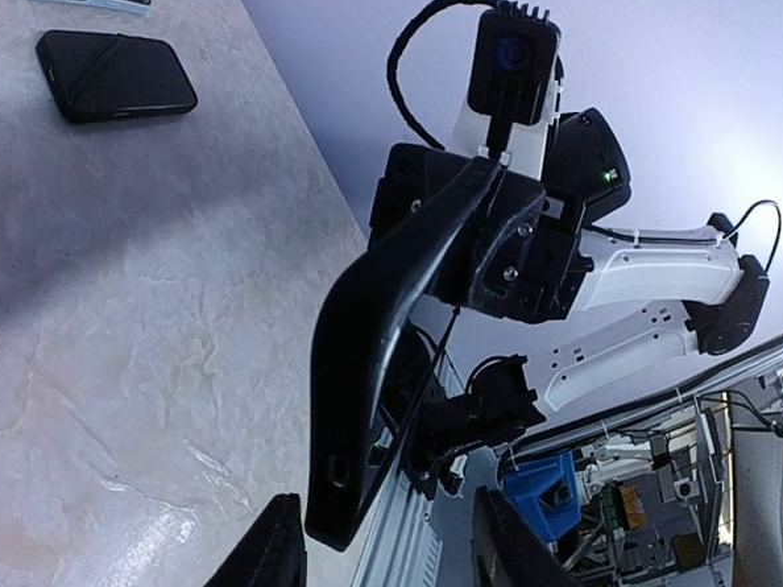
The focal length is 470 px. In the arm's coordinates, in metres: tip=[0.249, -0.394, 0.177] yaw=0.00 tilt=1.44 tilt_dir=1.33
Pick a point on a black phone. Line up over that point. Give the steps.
Black phone: pixel (104, 77)
Spot straight below the gripper: (338, 522)
Offset right in the picture ≈ -0.128 m
Offset up in the picture ≈ 0.263 m
Picture right, in the arm's axes = (cos(yaw), sin(yaw)) = (cos(0.00), sin(0.00)) = (1.000, 0.000)
Picture up, in the arm's axes = (-sin(yaw), cos(yaw)) = (0.000, 1.000)
Move = offset right × picture right + offset up × picture up = -0.128 × (1.000, 0.000) + 0.263 × (0.000, 1.000) = (-0.128, 0.263) m
Target = tip + move = (0.249, -0.394) + (-0.128, 0.263) = (0.121, -0.131) m
Length of the move = √((-0.128)² + 0.263²) = 0.292 m
Lined up already (within 0.02 m)? 0.292 ≥ 0.02, so no
